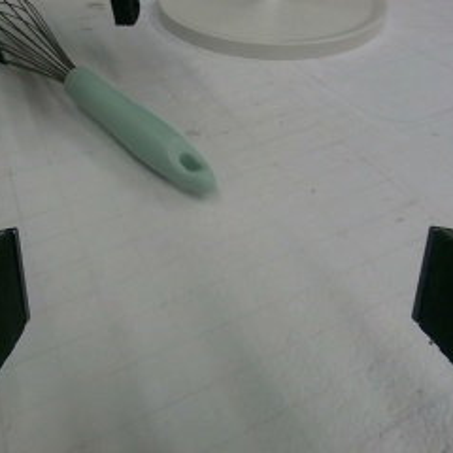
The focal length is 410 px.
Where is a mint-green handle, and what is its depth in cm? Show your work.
Pixel: (144, 133)
Opposite edges: (128, 148), (153, 115)
Span in pixels = sqrt((153 - 128)**2 + (148 - 115)**2) = 41 px
Physical span ~ 2.3 cm
Depth = focal length * physical span / span in pixels = 410 * 2.3 / 41 = 23.0 cm
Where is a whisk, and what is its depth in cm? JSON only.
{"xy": [123, 119], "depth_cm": 23.5}
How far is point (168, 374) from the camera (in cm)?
15.7
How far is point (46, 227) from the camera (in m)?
0.210
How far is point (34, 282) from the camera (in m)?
0.187
